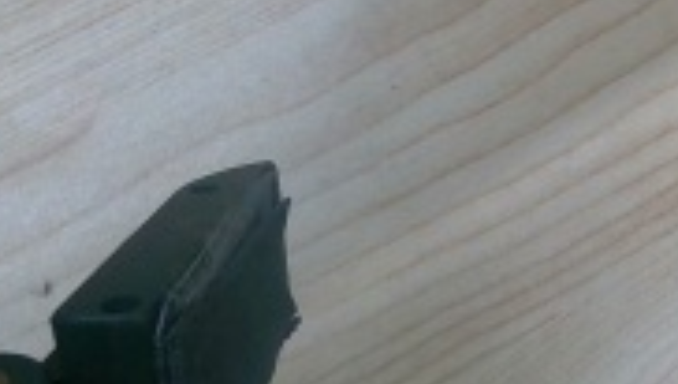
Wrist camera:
Q: What depth would a depth sensor at the camera report for the spot at pixel x=229, y=27? In cm, please. Roughly is fine.
A: around 19 centimeters
Q: The spot at pixel x=83, y=132 — depth? In cm, please. Roughly is fine.
A: around 18 centimeters
Q: Where in the image can you see a pale wooden table? Not visible? Then just say "not visible".
A: x=545, y=31
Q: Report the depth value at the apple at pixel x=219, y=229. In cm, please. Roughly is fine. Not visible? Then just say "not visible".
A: not visible
